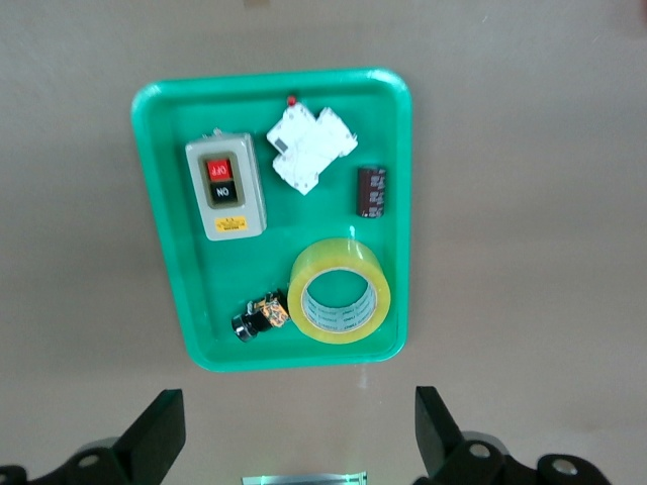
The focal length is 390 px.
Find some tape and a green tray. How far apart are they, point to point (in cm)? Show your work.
Tape: pixel (354, 322), depth: about 44.6 cm
Green tray: pixel (216, 277), depth: about 46.1 cm
Gap in the image plane: about 16.9 cm
Depth gap = 46.1 - 44.6 = 1.5 cm
Total distance = sqrt(gap in the image plane^2 + depth gap^2) = sqrt(16.9^2 + 1.5^2) = 17.0 cm
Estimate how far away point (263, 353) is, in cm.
48.7
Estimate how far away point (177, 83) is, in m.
0.359
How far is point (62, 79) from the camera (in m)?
0.374
